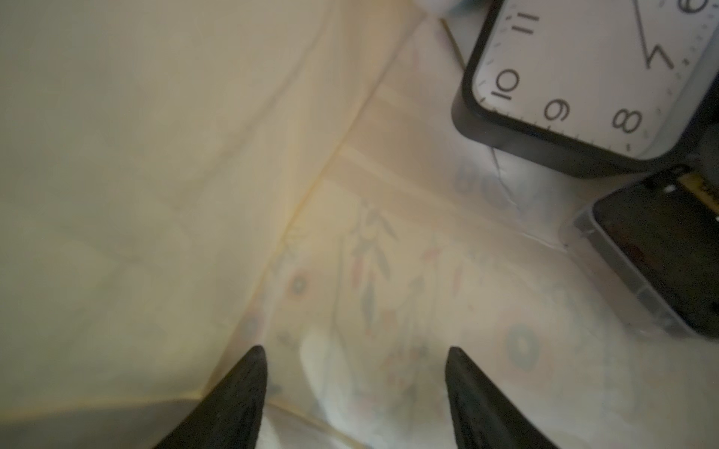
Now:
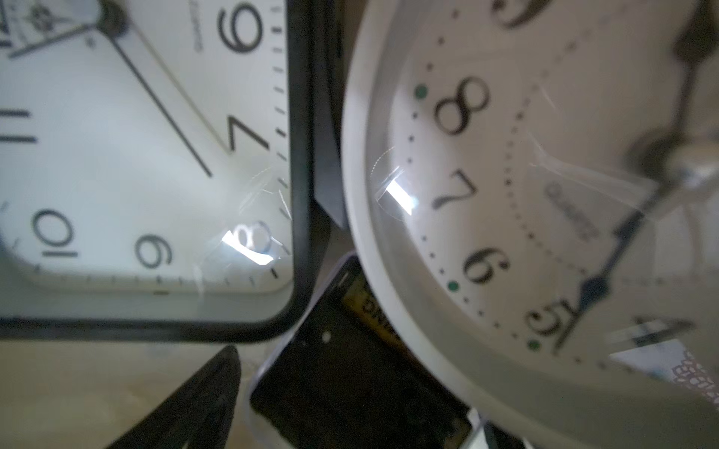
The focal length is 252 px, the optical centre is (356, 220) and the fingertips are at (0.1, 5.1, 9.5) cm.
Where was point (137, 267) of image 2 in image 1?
[540, 116]
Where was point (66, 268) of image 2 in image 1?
[498, 105]
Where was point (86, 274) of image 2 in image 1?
[507, 111]
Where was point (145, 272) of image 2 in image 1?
[543, 120]
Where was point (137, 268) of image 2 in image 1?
[540, 117]
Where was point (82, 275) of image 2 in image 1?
[505, 111]
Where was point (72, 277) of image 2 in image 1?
[499, 110]
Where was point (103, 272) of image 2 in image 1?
[517, 113]
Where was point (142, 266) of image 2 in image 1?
[544, 116]
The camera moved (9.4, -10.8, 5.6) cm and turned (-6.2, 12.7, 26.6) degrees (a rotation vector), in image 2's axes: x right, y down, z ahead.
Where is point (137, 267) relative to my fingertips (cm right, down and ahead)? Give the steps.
Match in image 1: (540, 116)
Lens distortion: small
With the camera's turn undone = (540, 116) rotated by (6.2, -12.7, -26.6) degrees = (410, 38)
Parallax in x = 410 − 137 = 273 px
Pixels from centre = 410 − 356 = 54 px
Depth = (focal length × move right − pixels from centre × move ahead) ÷ parallax = (252 × 9.4 − 54 × 5.6) ÷ 273 = (2368.8 − 302.4) ÷ 273 = 2066.4 ÷ 273 = 7.6 cm
Right of the camera = (x − centre x) × depth ÷ focal length = (137 − 356) × 7.6 ÷ 252 = -6.6 cm
Down from the camera = (y − centre y) × depth ÷ focal length = (267 − 220) × 7.6 ÷ 252 = 1.4 cm
From the fingertips = (right, down, depth) − fingertips = (-6.6, 1.4, 7.6) − (0.1, 5.1, 9.5) = (-6.7, -3.7, -1.9) cm
Between the fingers? no
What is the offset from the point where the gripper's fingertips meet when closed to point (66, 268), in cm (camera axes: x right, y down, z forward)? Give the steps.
Match in image 1: (498, 105)
Lens distortion: small
With the camera's turn undone = (498, 105) rotated by (6.2, -12.7, -26.6) degrees = (370, 41)
Parallax in x = 370 − 66 = 304 px
Pixels from centre = 370 − 356 = 14 px
Depth = (focal length × move right − pixels from centre × move ahead) ÷ parallax = (252 × 9.4 − 14 × 5.6) ÷ 304 = (2368.8 − 78.4) ÷ 304 = 2290.4 ÷ 304 = 7.5 cm
Right of the camera = (x − centre x) × depth ÷ focal length = (66 − 356) × 7.5 ÷ 252 = -8.6 cm
Down from the camera = (y − centre y) × depth ÷ focal length = (268 − 220) × 7.5 ÷ 252 = 1.4 cm
From the fingertips = (right, down, depth) − fingertips = (-8.6, 1.4, 7.5) − (0.1, 5.1, 9.5) = (-8.7, -3.7, -2.0) cm
Between the fingers? no
